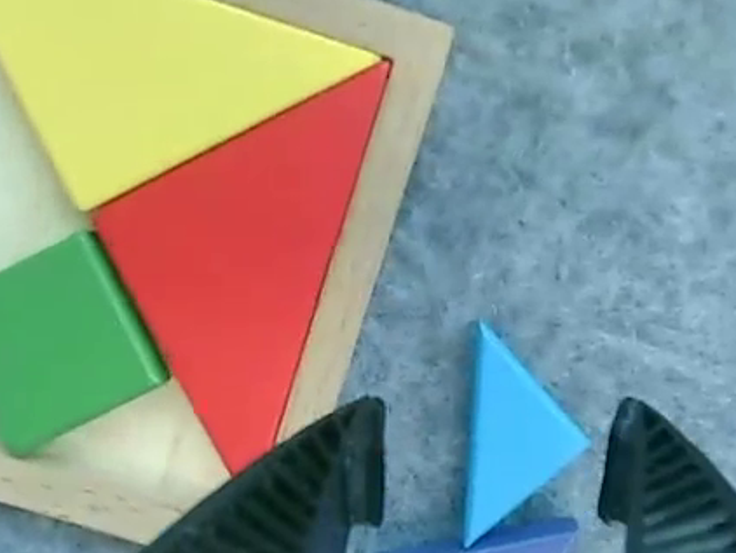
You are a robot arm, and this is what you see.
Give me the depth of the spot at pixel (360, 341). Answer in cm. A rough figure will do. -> 18 centimetres, roughly.
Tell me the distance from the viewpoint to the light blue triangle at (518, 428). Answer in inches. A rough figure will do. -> It's about 6 inches away.
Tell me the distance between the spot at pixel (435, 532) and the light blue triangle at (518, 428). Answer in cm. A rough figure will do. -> Roughly 3 centimetres in a straight line.
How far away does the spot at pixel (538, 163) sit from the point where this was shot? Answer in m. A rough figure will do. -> It's roughly 0.17 metres from the lens.
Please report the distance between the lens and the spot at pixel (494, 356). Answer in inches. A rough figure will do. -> 6 inches, roughly.
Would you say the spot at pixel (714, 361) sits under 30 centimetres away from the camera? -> yep
